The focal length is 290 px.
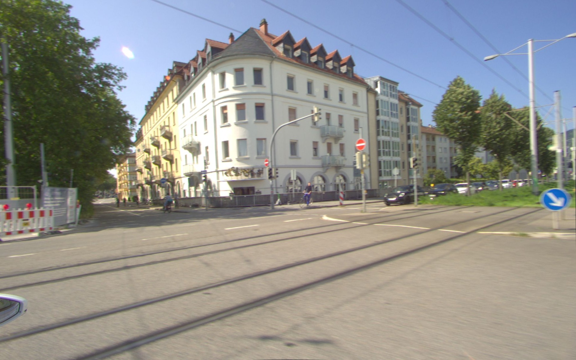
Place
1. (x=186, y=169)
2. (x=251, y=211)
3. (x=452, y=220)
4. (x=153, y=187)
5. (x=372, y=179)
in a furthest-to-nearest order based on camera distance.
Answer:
(x=153, y=187), (x=372, y=179), (x=186, y=169), (x=251, y=211), (x=452, y=220)

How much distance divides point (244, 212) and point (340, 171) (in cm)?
1895

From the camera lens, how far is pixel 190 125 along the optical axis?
38021mm

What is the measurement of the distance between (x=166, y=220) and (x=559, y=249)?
16.6 metres

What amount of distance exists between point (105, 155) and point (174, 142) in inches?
889

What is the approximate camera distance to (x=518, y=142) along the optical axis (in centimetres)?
3840

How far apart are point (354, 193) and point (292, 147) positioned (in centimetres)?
827

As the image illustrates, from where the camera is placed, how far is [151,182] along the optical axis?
63121 millimetres

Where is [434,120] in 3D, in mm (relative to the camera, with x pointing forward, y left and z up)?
(26095, -12946, 5522)

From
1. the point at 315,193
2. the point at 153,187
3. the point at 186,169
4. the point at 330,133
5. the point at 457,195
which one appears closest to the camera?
the point at 457,195

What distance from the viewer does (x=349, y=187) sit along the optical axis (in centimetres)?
3770

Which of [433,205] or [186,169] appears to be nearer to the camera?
[433,205]

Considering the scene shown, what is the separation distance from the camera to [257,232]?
951 centimetres

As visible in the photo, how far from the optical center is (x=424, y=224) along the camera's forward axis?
10.1 metres

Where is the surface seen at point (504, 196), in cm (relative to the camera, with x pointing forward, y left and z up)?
(2487, -1821, -89)

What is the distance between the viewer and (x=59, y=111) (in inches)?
725

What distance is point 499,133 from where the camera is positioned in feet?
100.0

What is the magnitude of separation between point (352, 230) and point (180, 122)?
125 ft

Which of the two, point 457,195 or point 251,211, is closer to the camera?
point 251,211

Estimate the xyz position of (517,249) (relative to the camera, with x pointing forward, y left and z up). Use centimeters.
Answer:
(626, -488, -131)

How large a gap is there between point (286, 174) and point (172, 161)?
25884 millimetres

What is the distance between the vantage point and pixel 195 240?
8.53m

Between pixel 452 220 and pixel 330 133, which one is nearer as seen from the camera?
pixel 452 220
